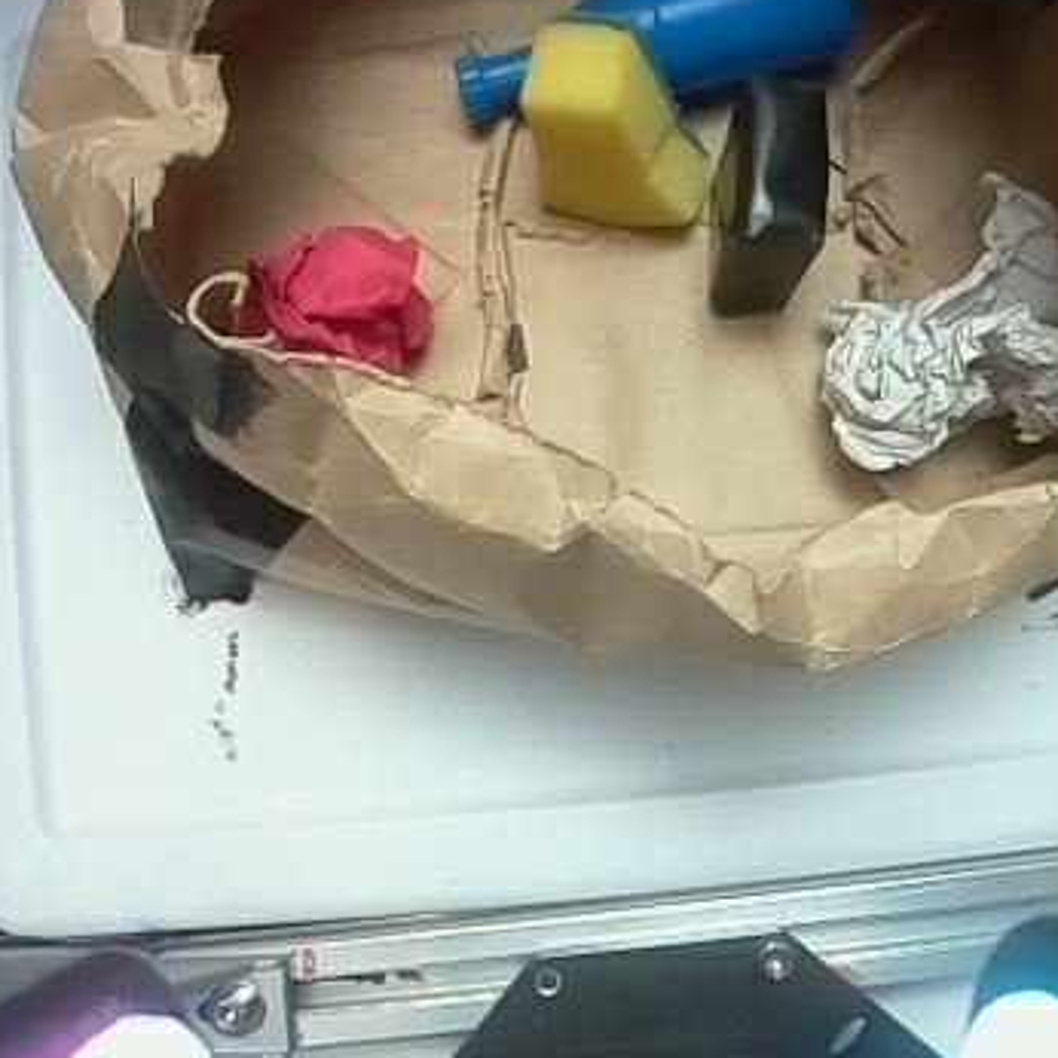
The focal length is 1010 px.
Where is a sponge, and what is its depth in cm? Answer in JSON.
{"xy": [610, 129], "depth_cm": 24.3}
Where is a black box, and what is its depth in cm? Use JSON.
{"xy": [772, 194], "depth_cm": 24.0}
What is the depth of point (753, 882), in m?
0.271
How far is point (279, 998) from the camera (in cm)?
26.8
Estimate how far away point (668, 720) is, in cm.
27.3
